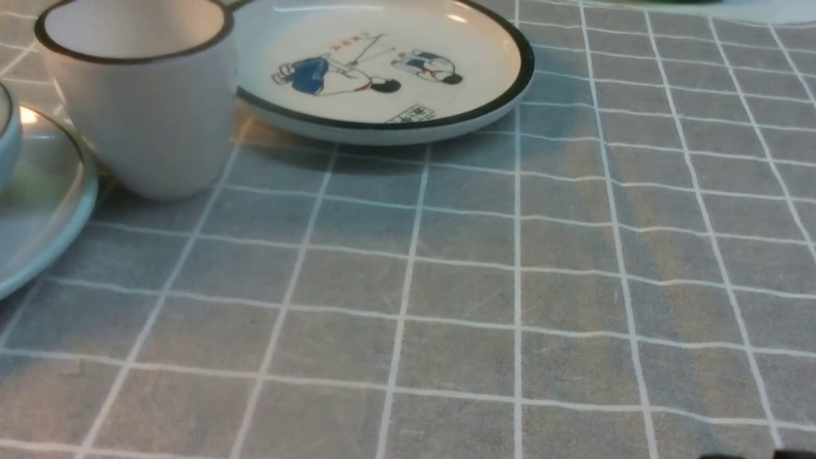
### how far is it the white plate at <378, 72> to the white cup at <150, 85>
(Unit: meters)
0.181 m

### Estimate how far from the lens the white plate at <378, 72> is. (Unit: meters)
0.456 m

